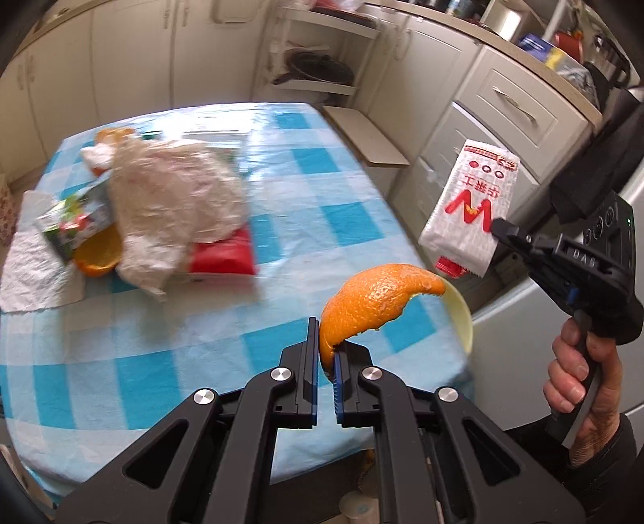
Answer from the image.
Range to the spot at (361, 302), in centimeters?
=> 9.7 cm.
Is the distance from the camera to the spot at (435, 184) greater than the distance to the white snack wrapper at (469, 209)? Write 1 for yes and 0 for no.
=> 1
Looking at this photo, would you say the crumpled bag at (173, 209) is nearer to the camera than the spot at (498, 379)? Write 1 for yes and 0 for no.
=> 1
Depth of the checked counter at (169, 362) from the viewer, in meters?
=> Its depth is about 0.147 m.
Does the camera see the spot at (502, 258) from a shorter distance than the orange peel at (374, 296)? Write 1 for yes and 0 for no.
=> 0
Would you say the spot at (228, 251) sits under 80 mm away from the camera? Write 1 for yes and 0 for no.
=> 0
